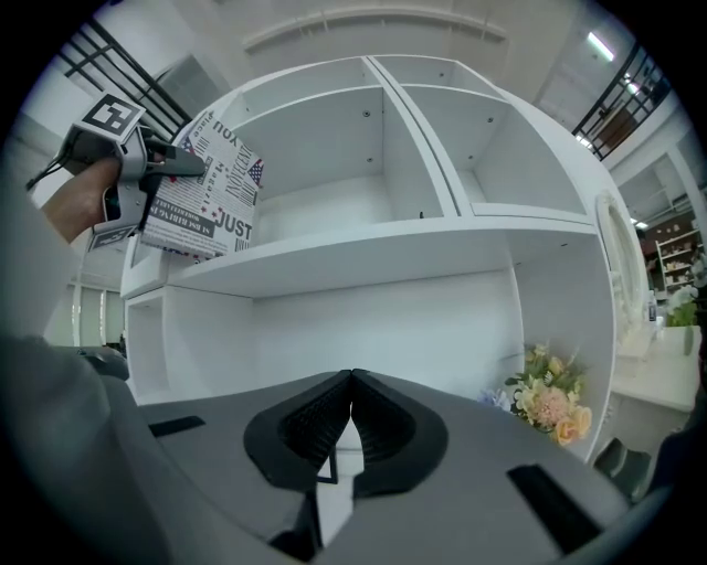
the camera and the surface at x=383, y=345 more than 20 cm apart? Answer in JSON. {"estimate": true}
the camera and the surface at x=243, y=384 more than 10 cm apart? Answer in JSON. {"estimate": true}
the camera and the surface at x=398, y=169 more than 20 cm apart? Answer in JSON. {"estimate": true}
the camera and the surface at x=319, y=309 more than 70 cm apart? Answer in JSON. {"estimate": false}
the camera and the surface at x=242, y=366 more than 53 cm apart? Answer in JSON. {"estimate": false}
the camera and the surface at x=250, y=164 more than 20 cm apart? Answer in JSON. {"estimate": true}
